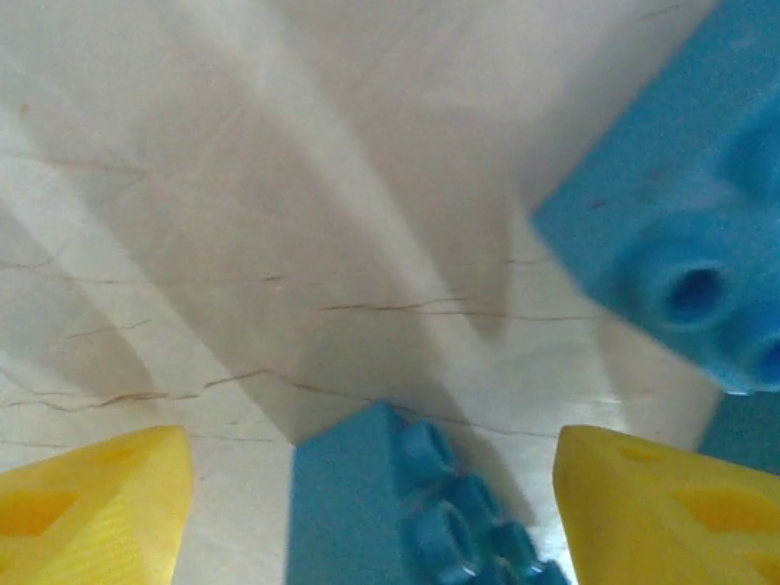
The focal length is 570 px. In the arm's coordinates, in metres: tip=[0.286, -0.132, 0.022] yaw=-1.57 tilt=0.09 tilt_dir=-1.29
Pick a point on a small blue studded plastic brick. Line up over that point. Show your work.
Small blue studded plastic brick: pixel (349, 492)
Going straight down, the gripper lands at: (373, 455)
Offset right in the picture: about -0.005 m
Offset up in the picture: about 0.002 m
Picture right, in the arm's axes = (cos(yaw), sin(yaw)) = (cos(-1.57), sin(-1.57)) = (0.001, -1.000)
Picture up, in the arm's axes = (-sin(yaw), cos(yaw)) = (1.000, 0.001)
Move = offset right * picture right + offset up * picture up = -0.005 * (0.001, -1.000) + 0.002 * (1.000, 0.001) = (0.002, 0.005) m
Goal = tip + move = (0.286, -0.132) + (0.002, 0.005) = (0.288, -0.127) m
Length of the move = sqrt(0.002^2 + 0.005^2) = 0.005 m
Lined up before the move (within 0.02 m)? 0.005 < 0.02, so yes
